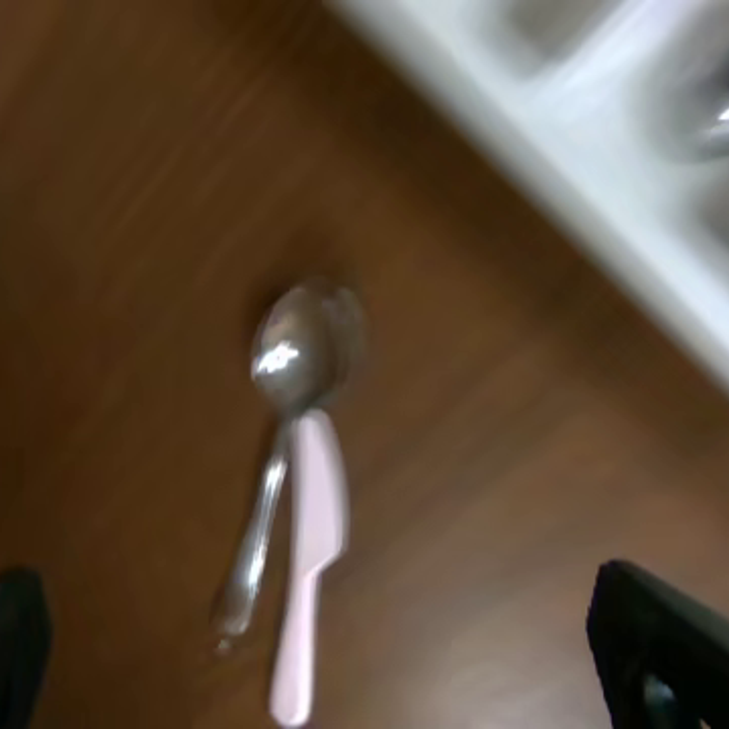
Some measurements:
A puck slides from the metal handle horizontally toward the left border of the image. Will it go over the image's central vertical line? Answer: no
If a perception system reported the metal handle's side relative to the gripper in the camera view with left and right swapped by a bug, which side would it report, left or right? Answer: right
